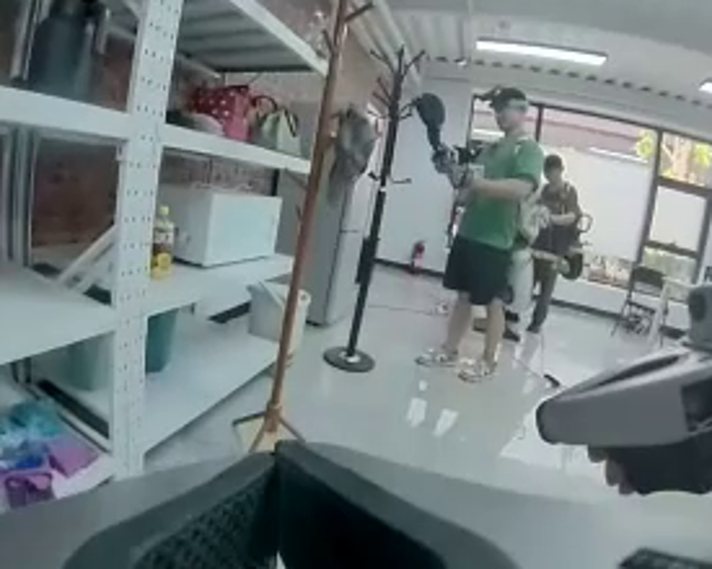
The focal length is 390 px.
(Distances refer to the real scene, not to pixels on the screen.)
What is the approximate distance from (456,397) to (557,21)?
3070 mm

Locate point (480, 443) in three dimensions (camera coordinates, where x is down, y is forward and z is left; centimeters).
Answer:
(69.8, 169.6, -56.2)

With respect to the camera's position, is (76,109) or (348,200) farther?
(348,200)

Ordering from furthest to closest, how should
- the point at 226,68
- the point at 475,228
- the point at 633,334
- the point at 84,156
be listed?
1. the point at 633,334
2. the point at 475,228
3. the point at 226,68
4. the point at 84,156

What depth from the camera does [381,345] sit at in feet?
8.514

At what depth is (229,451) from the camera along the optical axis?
1265 millimetres

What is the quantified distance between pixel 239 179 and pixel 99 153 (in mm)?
940

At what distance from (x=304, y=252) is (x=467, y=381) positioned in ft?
5.187

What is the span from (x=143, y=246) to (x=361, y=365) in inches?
61.16

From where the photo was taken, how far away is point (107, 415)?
3.205 ft

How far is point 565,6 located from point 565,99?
2101mm

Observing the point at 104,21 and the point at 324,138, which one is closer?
the point at 104,21

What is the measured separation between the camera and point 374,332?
9.184 feet

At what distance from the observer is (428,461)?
4.891 feet

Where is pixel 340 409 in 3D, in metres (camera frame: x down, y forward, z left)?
(0.561, 1.723, 0.059)

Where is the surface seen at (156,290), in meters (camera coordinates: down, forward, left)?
(0.020, 0.943, 0.521)

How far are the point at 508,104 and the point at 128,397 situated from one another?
2279mm

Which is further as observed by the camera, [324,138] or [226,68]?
[226,68]

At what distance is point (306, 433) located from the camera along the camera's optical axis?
149.7 centimetres

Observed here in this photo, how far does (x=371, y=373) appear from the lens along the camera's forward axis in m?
2.149

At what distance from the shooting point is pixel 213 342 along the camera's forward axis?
1669mm

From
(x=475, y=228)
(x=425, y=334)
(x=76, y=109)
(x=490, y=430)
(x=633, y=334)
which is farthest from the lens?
(x=633, y=334)

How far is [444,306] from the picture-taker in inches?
156.10
